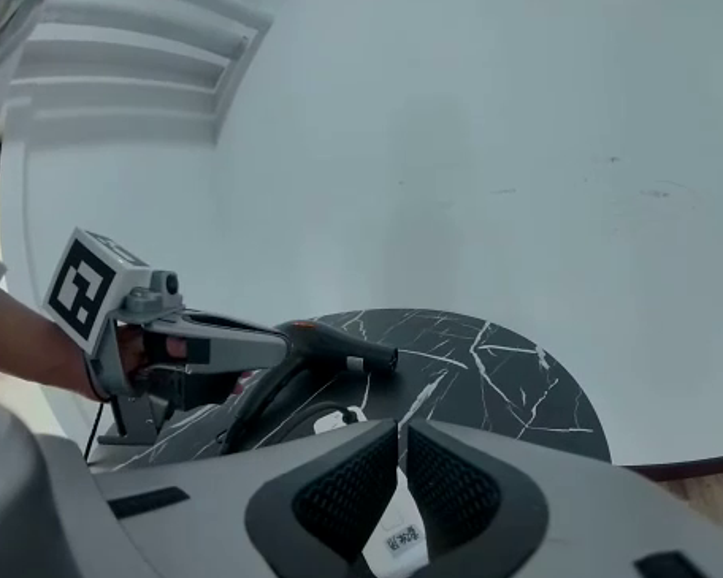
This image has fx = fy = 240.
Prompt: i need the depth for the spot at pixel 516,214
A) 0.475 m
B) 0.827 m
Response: A

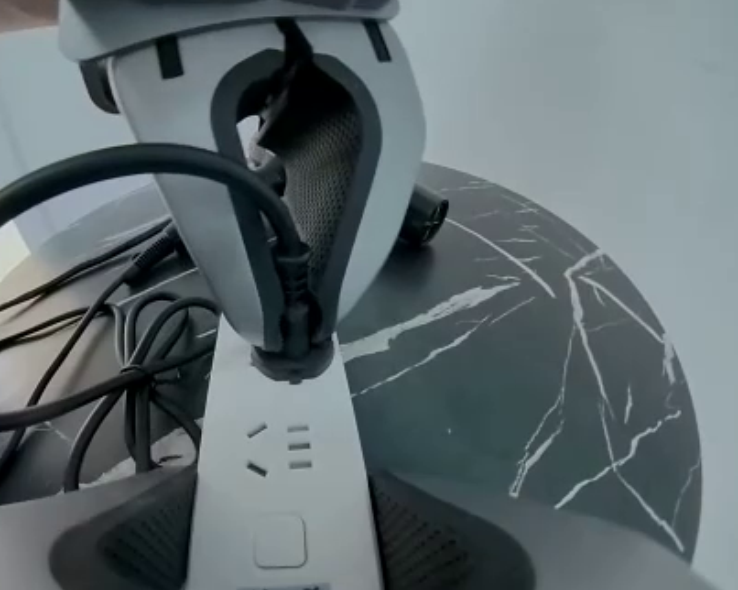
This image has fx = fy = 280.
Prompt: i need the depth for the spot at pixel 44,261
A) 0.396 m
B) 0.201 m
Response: B

